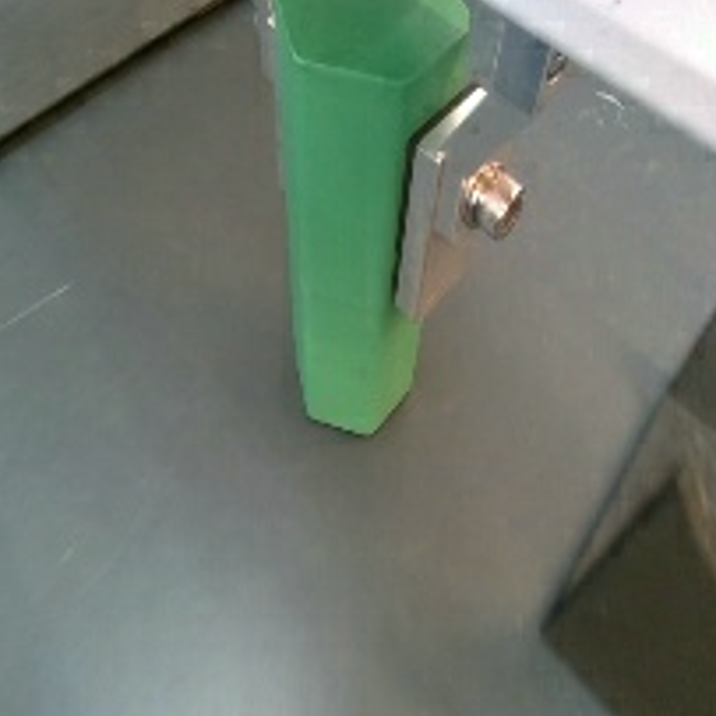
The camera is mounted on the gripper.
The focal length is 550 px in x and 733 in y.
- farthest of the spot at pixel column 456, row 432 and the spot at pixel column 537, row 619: the spot at pixel column 456, row 432
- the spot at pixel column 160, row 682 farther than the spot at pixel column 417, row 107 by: 34 millimeters
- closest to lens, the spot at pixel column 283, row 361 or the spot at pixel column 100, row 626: the spot at pixel column 100, row 626
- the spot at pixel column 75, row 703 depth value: 144 millimeters
